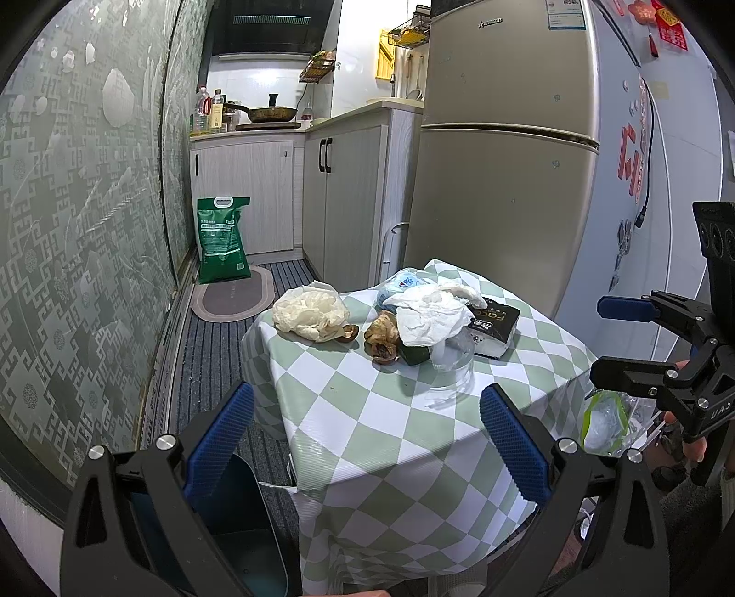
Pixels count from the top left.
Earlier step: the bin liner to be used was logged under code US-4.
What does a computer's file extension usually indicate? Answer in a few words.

The type of file

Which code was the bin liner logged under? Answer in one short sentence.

The bin liner was logged under code US-4.

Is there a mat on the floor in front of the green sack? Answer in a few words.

Yes, there is.

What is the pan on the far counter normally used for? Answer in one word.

Cooking

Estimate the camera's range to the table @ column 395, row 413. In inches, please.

6.5

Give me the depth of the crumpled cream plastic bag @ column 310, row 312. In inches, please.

9.1

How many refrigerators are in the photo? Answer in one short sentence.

There is one refrigerator.

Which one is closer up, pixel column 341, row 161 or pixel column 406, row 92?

pixel column 341, row 161

